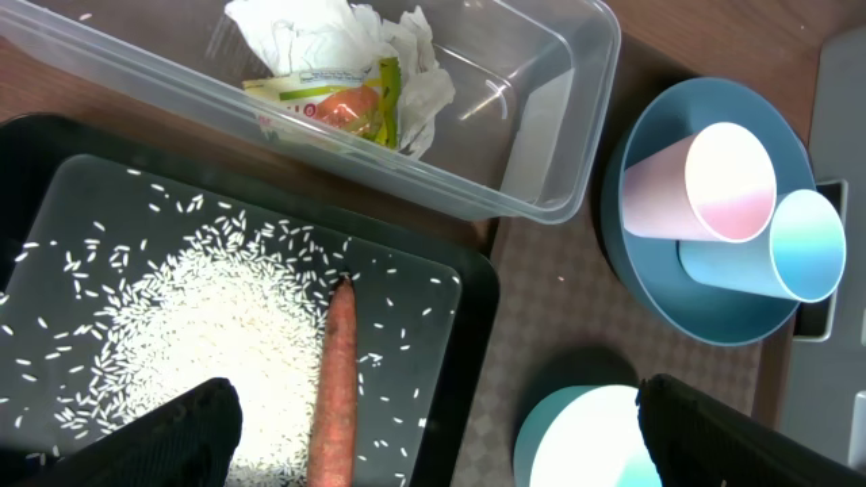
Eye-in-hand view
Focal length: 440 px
Input: Left/right offset of the carrot at column 332, row 444 with respect to the end effector?
Output: 59 millimetres to the left.
Input: The gripper needs to line up with the pink cup at column 723, row 176; what side-to-side move does that take?
Output: 197 millimetres to the right.
Input: Is the light-blue cup at column 786, row 265 on the left or right of the gripper as seen in the photo?
Output: Right.
